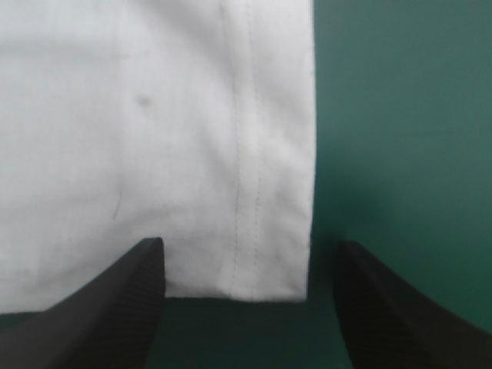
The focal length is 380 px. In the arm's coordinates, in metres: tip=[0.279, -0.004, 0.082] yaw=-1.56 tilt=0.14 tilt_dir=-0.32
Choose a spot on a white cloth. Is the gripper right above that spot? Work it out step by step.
White cloth: pixel (157, 117)
Spot straight below the gripper: (249, 266)
Offset right in the picture ≈ -0.028 m
Offset up in the picture ≈ 0.047 m
Picture right, in the arm's axes = (cos(yaw), sin(yaw)) = (cos(-1.56), sin(-1.56)) = (0.011, -1.000)
Picture up, in the arm's axes = (-sin(yaw), cos(yaw)) = (1.000, 0.011)
Move = offset right * picture right + offset up * picture up = -0.028 * (0.011, -1.000) + 0.047 * (1.000, 0.011) = (0.047, 0.029) m
Target = tip + move = (0.279, -0.004) + (0.047, 0.029) = (0.326, 0.025) m
Length of the move = sqrt(0.047^2 + 0.029^2) = 0.055 m
Lined up (within 0.02 m)? 0.055 >= 0.02, so no
